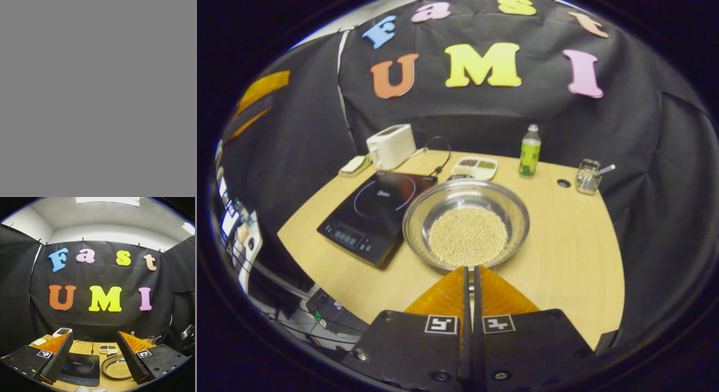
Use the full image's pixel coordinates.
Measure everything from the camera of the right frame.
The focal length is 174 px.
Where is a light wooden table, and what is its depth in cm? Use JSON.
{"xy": [569, 256], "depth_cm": 33.9}
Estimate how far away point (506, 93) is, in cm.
62.9
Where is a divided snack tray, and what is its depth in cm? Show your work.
Location: (475, 168)
Edges: (454, 165), (496, 170)
Size in the image = √((496 - 454)² + (170 - 165)²) = 42 px
Physical size ≈ 16.3 cm
Distance from the camera = focal length × physical size / size in the image = 174 × 16.3 / 42 = 67.5 cm
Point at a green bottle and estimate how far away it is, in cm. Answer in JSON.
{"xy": [529, 151], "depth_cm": 52.5}
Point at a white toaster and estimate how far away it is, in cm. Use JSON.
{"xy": [391, 147], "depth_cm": 62.3}
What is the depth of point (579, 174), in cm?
53.3
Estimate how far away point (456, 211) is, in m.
0.45
